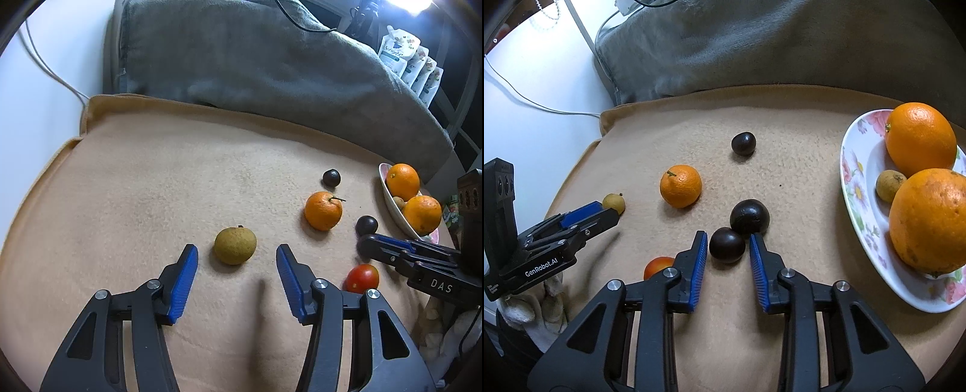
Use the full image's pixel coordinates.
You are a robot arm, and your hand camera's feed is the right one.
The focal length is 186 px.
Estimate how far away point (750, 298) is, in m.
0.104
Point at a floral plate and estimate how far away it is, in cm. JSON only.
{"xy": [863, 208], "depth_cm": 9.1}
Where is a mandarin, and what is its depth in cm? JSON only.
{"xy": [681, 186], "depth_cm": 14.3}
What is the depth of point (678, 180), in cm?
14.3
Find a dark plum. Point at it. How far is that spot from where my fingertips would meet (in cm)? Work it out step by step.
Where the fingertips would meet: pixel (728, 241), depth ≈ 12.9 cm
Dark plum: pixel (727, 244), depth ≈ 11.4 cm
Ahead = object depth − fingertip depth = 11.4 − 12.9 = -1.5 cm
Right of the fingertips ≈ -0.1 cm
Down from the fingertips ≈ -0.2 cm
Distance = √(ahead² + right² + down²) = √((-1.5)² + (-0.1)² + (-0.2)²) = 1.5 cm
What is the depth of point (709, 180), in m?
0.170
